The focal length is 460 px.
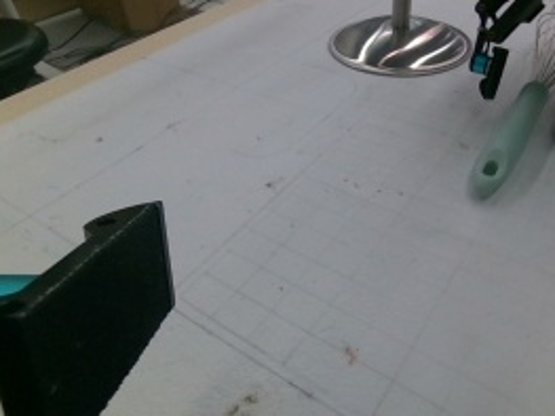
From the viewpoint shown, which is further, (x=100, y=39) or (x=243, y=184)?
(x=100, y=39)

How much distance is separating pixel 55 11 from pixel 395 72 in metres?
2.387

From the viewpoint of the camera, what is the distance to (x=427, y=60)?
42.2 cm

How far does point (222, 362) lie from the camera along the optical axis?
224mm

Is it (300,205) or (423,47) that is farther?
(423,47)

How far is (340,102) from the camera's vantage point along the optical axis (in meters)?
0.391

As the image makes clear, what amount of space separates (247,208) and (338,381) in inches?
5.18

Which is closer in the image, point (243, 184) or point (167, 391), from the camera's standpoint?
point (167, 391)

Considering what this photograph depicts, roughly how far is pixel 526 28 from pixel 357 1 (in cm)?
21.4

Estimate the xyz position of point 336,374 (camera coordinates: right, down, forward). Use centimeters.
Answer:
(2.8, 7.7, 21.0)

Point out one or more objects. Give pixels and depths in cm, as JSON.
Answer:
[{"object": "whisk", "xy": [509, 138], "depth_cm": 29.2}]

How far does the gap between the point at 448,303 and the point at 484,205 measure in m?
0.083

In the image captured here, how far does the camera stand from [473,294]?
0.757ft

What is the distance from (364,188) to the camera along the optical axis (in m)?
0.303

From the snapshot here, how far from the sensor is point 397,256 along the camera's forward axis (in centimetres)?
25.7

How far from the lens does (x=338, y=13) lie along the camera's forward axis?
1.802 ft

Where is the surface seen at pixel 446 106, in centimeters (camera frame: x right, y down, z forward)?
(14.2, -8.5, 36.8)

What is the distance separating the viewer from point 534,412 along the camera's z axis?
7.24 inches
